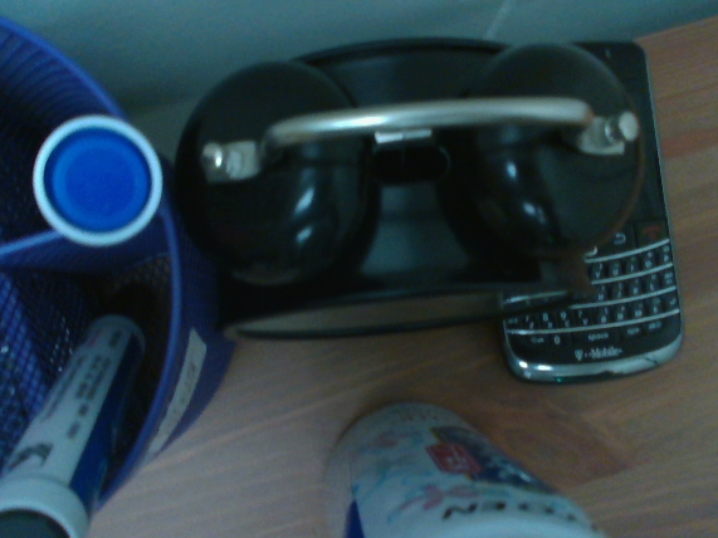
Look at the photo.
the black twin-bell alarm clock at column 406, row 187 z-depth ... 6.0 inches
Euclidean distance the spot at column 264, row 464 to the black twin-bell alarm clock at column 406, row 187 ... 5.8 inches
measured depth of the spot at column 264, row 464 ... 10.4 inches
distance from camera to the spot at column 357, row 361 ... 10.6 inches
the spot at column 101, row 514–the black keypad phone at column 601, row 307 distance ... 7.2 inches
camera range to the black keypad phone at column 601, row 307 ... 10.2 inches
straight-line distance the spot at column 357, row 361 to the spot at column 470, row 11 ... 5.9 inches
